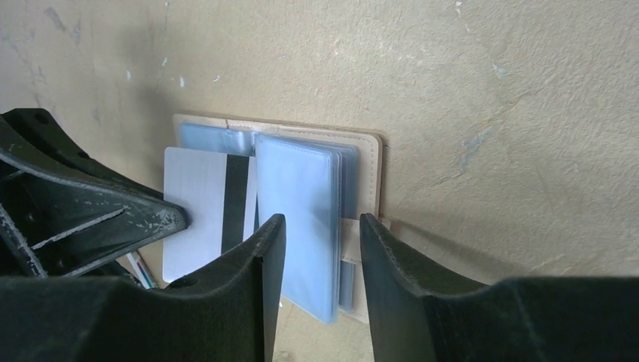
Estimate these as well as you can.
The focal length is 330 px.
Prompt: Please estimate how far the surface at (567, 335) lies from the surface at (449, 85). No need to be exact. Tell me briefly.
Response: Approximately 11 cm.

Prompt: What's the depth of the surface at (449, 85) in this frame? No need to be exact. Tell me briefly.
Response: I'd estimate 13 cm.

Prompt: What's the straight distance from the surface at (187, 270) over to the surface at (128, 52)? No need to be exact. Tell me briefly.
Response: I get 17 cm.

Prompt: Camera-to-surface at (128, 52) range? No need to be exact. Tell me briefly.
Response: It's about 25 cm away.

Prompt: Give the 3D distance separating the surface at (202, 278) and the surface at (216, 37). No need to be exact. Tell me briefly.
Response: Approximately 16 cm.

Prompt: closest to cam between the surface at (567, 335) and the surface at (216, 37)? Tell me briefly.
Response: It looks like the surface at (567, 335) is nearer.

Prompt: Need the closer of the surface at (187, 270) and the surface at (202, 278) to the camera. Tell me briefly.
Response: The surface at (202, 278) is closest.

